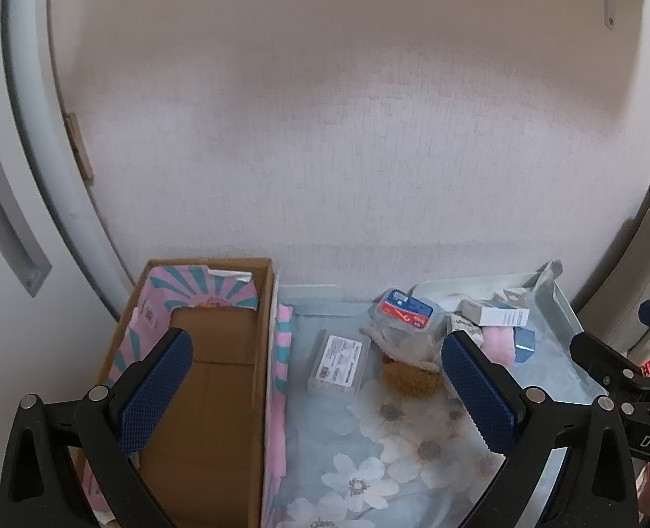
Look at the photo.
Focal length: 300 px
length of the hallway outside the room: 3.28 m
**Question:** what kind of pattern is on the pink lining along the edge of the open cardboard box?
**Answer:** it has teal stripes on a pink background.

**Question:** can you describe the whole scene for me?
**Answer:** two black gripper arms with blue pads reach in over an open brown cardboard box on the left and a floral-lined area on the right. a handful of small items, including clear plastic containers, little boxes and something fuzzy and brown, are gathered on the right. a plain pale wall fills the background.

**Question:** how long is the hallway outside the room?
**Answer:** the hallway outside the room is 3.28 m long.

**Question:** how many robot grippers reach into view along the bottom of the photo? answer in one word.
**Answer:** two

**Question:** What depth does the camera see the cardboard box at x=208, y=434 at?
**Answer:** 308 millimetres.

